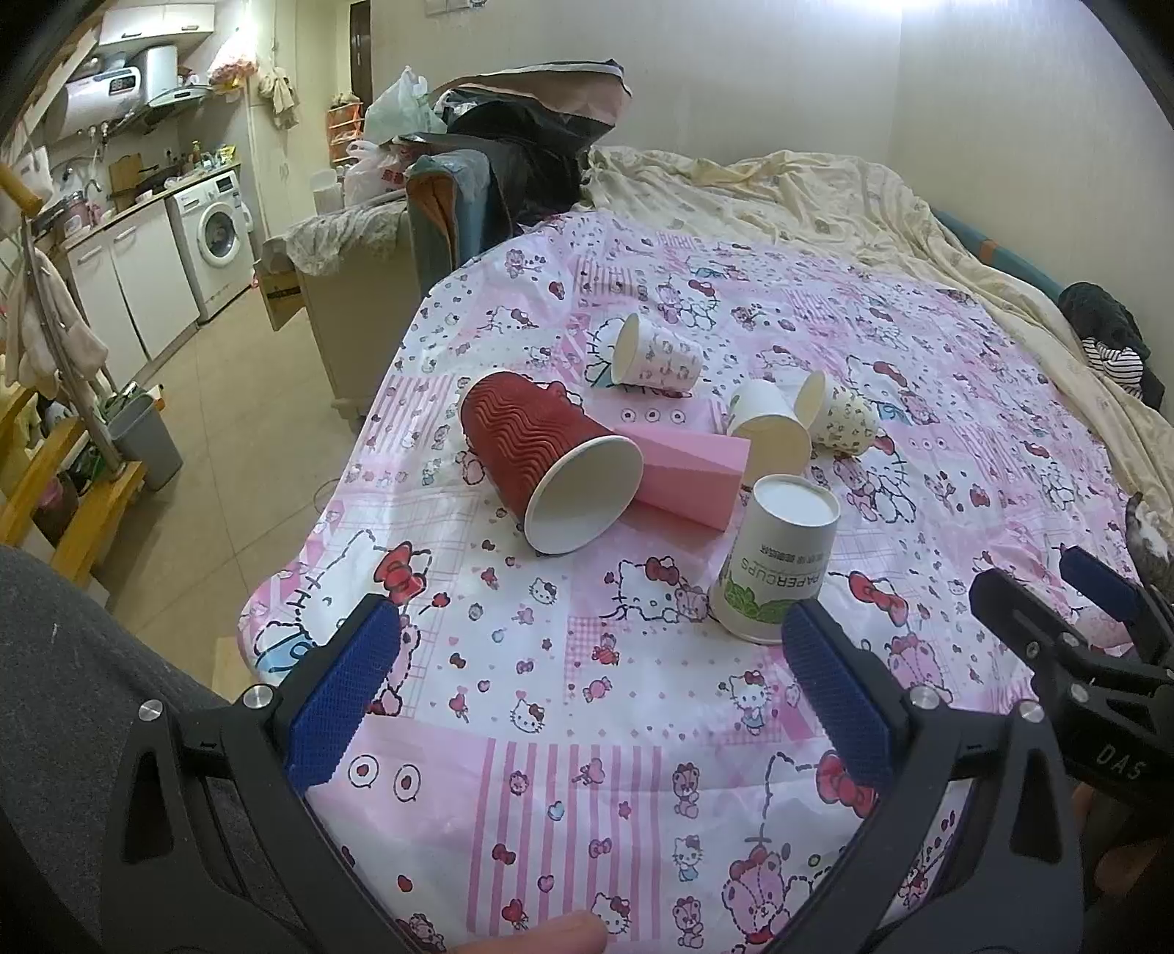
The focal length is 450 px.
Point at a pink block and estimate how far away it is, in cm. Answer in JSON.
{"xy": [694, 470], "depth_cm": 29.1}
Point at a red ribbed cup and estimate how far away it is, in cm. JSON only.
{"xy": [547, 459], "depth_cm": 24.8}
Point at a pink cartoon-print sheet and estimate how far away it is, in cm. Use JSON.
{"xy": [588, 734], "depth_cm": 19.4}
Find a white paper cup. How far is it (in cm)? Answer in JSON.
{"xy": [778, 558], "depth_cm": 22.6}
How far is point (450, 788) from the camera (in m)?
0.16
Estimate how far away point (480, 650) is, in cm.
22.5
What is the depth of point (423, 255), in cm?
54.5
